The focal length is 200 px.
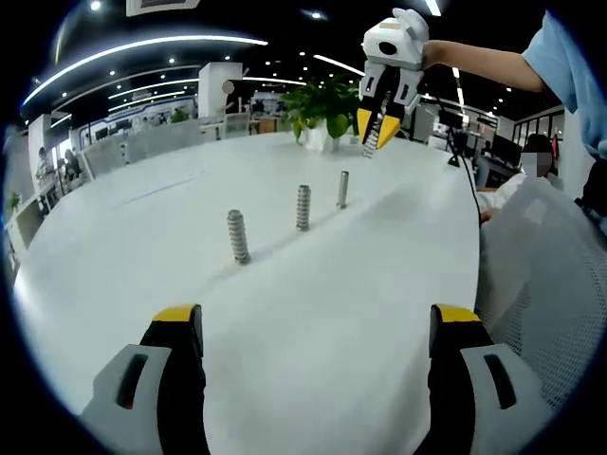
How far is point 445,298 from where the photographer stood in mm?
163

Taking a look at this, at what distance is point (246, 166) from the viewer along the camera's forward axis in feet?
1.694

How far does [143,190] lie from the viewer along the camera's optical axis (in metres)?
0.375

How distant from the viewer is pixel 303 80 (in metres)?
5.147

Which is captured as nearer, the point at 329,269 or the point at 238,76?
the point at 329,269

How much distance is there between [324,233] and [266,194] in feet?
0.496

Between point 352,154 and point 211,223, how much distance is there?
0.591 meters

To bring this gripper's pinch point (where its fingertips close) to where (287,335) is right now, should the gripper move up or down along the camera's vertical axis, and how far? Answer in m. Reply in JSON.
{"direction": "down", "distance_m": 0.029}

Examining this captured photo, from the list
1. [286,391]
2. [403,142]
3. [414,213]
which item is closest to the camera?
[286,391]

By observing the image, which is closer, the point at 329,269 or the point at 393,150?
the point at 329,269

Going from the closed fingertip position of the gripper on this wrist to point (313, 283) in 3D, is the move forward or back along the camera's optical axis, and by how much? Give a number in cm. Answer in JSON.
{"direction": "forward", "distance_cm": 6.9}

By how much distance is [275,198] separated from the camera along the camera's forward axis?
1.128 ft

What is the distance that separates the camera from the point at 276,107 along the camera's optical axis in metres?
5.398

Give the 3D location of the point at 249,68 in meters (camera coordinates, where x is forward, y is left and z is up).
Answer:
(4.459, 1.825, 4.515)

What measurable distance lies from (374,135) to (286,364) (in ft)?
0.880

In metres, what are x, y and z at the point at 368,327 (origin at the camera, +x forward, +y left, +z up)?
(0.143, -0.046, -0.087)

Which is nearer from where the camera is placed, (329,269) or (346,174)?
(329,269)

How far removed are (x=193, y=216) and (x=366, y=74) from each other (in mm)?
335

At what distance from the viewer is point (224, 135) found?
2735 millimetres

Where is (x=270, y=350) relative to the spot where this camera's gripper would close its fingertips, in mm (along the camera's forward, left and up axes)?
(8, 34, -36)

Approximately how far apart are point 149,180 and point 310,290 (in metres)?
0.566

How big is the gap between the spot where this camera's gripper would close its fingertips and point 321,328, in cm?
3.8

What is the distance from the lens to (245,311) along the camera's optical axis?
152 mm

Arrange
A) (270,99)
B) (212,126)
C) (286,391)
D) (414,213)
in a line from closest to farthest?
(286,391) < (414,213) < (212,126) < (270,99)

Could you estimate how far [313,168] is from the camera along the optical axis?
0.512 m

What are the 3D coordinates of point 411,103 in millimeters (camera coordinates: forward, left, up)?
(203, -128, 152)

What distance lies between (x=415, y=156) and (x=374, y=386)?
97.7 cm
